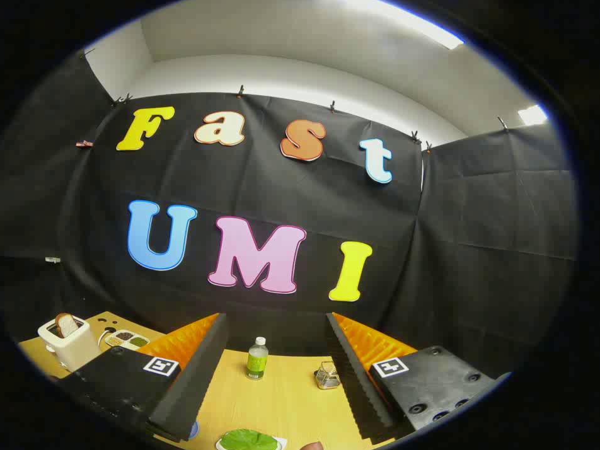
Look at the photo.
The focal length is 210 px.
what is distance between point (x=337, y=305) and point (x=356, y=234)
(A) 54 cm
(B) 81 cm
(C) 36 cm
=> (C)
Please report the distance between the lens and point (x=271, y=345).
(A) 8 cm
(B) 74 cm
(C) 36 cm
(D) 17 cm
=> (B)
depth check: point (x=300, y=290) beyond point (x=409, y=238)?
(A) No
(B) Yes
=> (A)
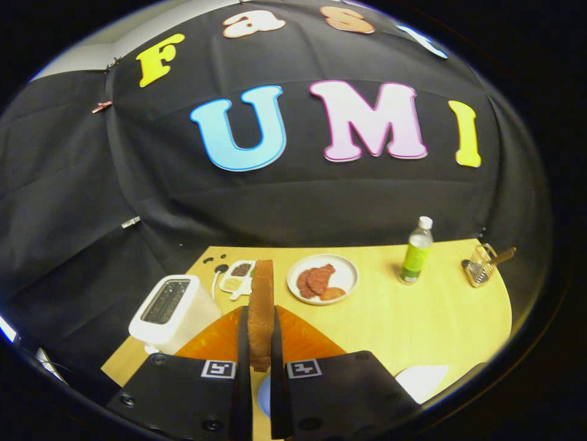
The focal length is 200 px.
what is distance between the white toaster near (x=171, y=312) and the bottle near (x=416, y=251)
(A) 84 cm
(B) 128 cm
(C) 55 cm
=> (C)
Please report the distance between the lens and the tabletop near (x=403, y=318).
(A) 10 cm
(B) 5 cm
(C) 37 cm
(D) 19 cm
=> (C)
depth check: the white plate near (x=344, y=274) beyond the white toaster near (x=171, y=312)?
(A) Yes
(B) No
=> (A)
